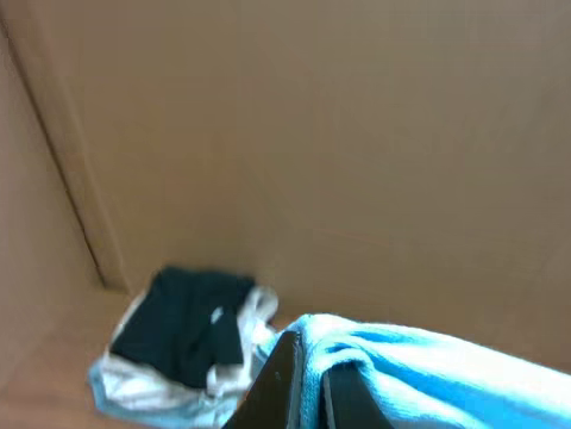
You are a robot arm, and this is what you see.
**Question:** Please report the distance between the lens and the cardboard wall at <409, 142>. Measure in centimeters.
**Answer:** It's 54.8 cm away.

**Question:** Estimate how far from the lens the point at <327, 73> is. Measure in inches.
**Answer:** It's roughly 20.3 in from the lens.

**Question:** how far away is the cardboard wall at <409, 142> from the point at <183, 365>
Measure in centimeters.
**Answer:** It comes to 47.7 cm.

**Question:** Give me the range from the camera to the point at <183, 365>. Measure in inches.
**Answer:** Approximately 23.8 in.

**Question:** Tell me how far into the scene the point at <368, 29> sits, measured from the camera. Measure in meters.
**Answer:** Close to 0.469 m.

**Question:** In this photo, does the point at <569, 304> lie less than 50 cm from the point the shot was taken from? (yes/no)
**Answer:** no

